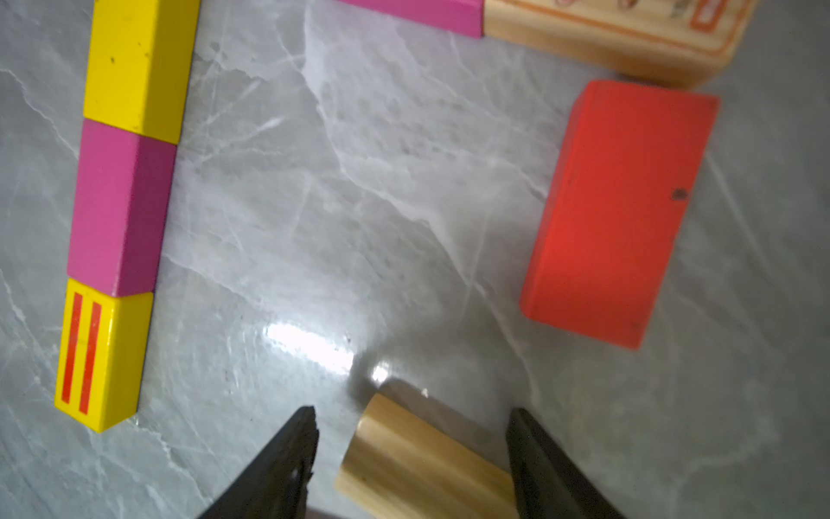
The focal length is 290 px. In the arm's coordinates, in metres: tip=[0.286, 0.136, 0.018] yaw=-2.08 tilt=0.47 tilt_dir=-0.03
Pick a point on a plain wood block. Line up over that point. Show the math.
Plain wood block: pixel (418, 463)
Spot straight below the gripper: (416, 419)
Gap right in the image ≈ 0.002 m
Gap up in the image ≈ -0.010 m
Image right, in the arm's axes = (cos(yaw), sin(yaw)) = (cos(-2.08), sin(-2.08)) = (-0.487, -0.873)
Image up, in the arm's axes = (-sin(yaw), cos(yaw)) = (0.873, -0.487)
Move = gap right * image right + gap up * image up = 0.002 * (-0.487, -0.873) + (-0.010) * (0.873, -0.487) = (-0.010, 0.003) m
Goal = tip + move = (0.286, 0.136) + (-0.010, 0.003) = (0.276, 0.139) m
Length of the move = sqrt((-0.010)^2 + 0.003^2) = 0.010 m
Lined up already (within 0.02 m)? 0.010 < 0.02, so yes
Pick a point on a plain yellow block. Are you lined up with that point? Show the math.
Plain yellow block: pixel (139, 62)
Spot straight below the gripper: (416, 419)
Gap right in the image ≈ -0.100 m
Gap up in the image ≈ 0.114 m
Image right, in the arm's axes = (cos(yaw), sin(yaw)) = (cos(-2.08), sin(-2.08)) = (-0.487, -0.873)
Image up, in the arm's axes = (-sin(yaw), cos(yaw)) = (0.873, -0.487)
Move = gap right * image right + gap up * image up = -0.100 * (-0.487, -0.873) + 0.114 * (0.873, -0.487) = (0.148, 0.032) m
Goal = tip + move = (0.286, 0.136) + (0.148, 0.032) = (0.434, 0.168) m
Length of the move = sqrt(0.148^2 + 0.032^2) = 0.151 m
Lined up (within 0.02 m)? 0.151 >= 0.02, so no
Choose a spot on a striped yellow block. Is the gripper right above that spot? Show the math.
Striped yellow block: pixel (103, 355)
Spot straight below the gripper: (416, 419)
Gap right in the image ≈ -0.129 m
Gap up in the image ≈ 0.011 m
Image right, in the arm's axes = (cos(yaw), sin(yaw)) = (cos(-2.08), sin(-2.08)) = (-0.487, -0.873)
Image up, in the arm's axes = (-sin(yaw), cos(yaw)) = (0.873, -0.487)
Move = gap right * image right + gap up * image up = -0.129 * (-0.487, -0.873) + 0.011 * (0.873, -0.487) = (0.072, 0.107) m
Goal = tip + move = (0.286, 0.136) + (0.072, 0.107) = (0.358, 0.243) m
Length of the move = sqrt(0.072^2 + 0.107^2) = 0.129 m
Lined up (within 0.02 m)? 0.129 >= 0.02, so no
